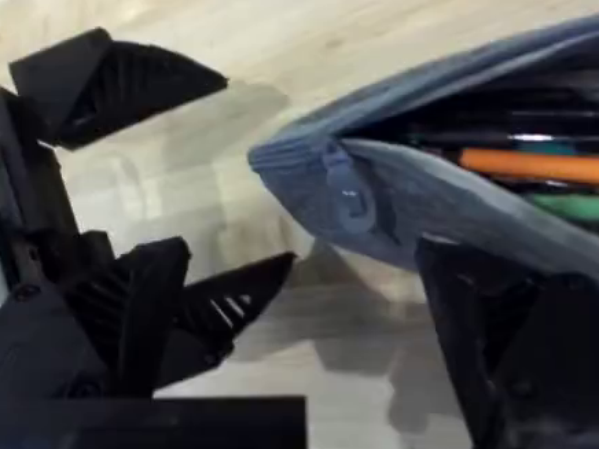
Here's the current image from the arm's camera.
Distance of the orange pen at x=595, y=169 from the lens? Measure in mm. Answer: 197 mm.
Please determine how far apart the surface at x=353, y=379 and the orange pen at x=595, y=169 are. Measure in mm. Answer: 162 mm.
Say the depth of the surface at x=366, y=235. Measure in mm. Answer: 223 mm.
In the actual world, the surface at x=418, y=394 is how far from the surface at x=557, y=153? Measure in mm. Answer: 138 mm.
